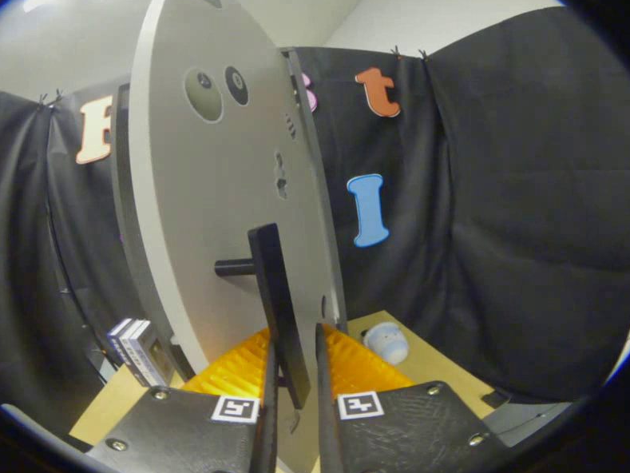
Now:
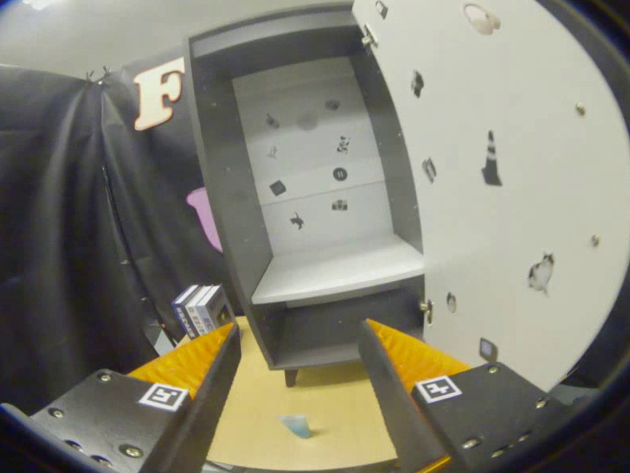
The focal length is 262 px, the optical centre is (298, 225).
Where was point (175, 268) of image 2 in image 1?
[110, 300]
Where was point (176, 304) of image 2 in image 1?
[111, 336]
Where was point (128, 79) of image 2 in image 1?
[76, 107]
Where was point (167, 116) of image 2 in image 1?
[105, 152]
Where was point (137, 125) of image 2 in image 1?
[79, 159]
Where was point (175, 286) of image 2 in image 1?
[111, 317]
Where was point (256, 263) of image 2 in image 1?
hidden
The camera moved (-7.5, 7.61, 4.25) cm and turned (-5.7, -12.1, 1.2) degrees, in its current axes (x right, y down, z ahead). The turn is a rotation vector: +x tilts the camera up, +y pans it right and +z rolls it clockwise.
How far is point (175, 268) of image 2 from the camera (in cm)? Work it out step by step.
Match in image 1: (110, 300)
Lens distortion: too large to triangulate
Depth ≈ 92.5 cm
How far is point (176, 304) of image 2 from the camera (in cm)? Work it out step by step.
Match in image 1: (111, 336)
Lens distortion: too large to triangulate
Depth ≈ 66.2 cm
